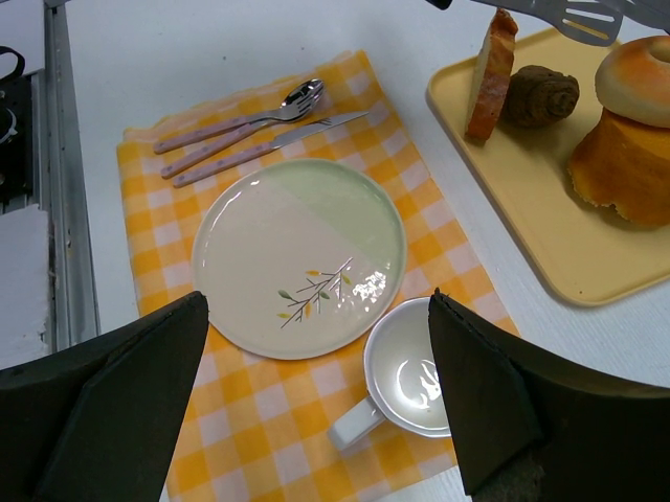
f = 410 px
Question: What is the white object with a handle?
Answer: A mug

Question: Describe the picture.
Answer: A place setting with a plate, a white mug and cutlery lies on a checked cloth on a white table, beside a yellow tray of bread, with dark gripper fingers in the foreground.

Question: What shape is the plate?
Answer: Round

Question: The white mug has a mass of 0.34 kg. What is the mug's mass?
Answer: 0.34 kg

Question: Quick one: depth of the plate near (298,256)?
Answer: approximately 402 millimeters

